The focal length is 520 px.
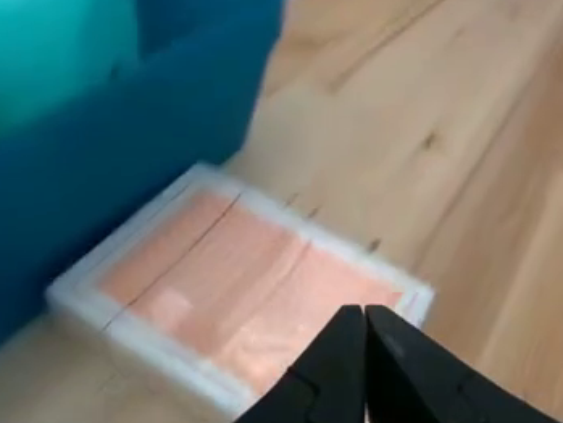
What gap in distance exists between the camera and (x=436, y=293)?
18.0 centimetres

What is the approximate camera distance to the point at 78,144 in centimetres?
12.7

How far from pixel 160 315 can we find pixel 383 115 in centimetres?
15.4

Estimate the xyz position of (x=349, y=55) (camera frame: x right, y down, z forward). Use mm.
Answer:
(37, -83, 283)

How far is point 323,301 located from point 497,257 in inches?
3.36

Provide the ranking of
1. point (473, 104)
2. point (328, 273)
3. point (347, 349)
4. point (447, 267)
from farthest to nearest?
point (473, 104) → point (447, 267) → point (328, 273) → point (347, 349)

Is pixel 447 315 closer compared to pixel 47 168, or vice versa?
pixel 47 168

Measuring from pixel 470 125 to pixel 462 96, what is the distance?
1.00 inches

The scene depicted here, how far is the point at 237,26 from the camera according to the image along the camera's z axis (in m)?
0.158

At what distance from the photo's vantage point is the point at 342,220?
0.199 m

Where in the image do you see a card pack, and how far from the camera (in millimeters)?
(237,293), 148 millimeters

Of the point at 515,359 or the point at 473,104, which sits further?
the point at 473,104

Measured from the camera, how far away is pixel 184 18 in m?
0.215

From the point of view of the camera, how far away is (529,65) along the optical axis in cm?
30.3

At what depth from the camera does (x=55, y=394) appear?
5.60 inches

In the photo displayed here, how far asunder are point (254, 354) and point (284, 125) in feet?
0.409

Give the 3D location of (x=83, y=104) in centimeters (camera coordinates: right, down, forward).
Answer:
(-4.4, -2.4, 12.1)

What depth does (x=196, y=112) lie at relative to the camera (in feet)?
0.548
